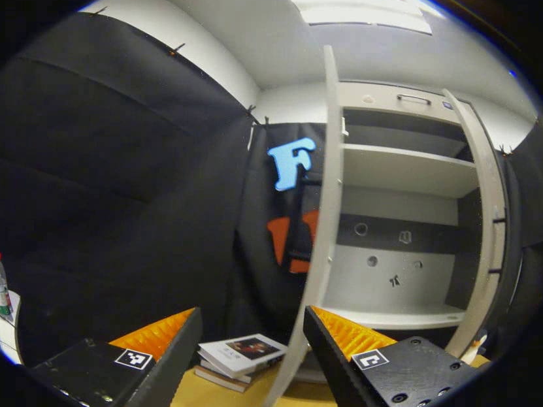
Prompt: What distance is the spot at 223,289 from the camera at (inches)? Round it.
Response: 40 in

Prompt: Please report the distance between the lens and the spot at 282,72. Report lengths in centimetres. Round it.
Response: 167 cm

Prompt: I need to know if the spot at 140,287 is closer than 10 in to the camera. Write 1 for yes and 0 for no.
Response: 0

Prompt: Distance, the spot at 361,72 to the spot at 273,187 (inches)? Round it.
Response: 60 in

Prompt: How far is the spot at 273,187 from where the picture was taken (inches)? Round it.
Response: 46 in

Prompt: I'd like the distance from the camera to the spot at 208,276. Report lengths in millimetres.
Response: 920 mm

